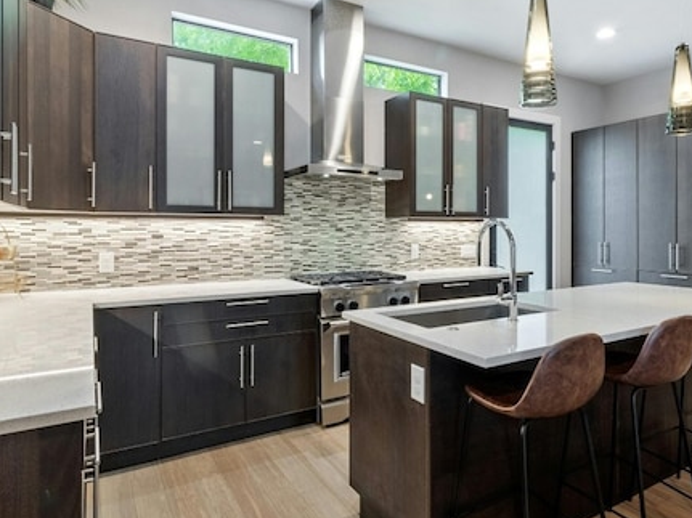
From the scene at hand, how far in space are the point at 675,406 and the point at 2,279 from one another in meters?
3.87

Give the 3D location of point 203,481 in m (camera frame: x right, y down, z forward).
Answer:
(-0.75, 1.20, 2.81)

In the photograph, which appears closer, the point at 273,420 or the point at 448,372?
the point at 448,372

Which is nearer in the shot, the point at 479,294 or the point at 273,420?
the point at 273,420

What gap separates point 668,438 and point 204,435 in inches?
106

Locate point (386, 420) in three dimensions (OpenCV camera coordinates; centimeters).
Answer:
(17, 67, 207)

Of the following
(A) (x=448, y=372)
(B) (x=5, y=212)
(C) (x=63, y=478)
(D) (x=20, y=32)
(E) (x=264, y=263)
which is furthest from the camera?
(E) (x=264, y=263)

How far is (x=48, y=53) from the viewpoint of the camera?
9.43 ft

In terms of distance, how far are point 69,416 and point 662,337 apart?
190 cm

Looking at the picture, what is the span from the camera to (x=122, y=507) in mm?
2597

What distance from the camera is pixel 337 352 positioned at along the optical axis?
137 inches

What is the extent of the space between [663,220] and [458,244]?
205cm

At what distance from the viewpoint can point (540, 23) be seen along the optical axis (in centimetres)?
215

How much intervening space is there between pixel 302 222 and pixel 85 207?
1.51 m

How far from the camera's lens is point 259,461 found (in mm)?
3021

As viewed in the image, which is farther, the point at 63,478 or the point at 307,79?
the point at 307,79

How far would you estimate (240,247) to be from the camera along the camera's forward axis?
386 centimetres

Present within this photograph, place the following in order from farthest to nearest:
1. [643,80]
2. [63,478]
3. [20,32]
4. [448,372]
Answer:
[643,80] → [20,32] → [448,372] → [63,478]

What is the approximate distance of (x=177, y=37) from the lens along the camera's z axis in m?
3.74

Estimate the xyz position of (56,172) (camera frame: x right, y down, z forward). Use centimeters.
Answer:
(-158, -48, 298)

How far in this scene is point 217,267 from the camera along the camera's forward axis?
149 inches

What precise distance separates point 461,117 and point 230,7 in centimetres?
206

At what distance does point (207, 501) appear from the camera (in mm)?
2609
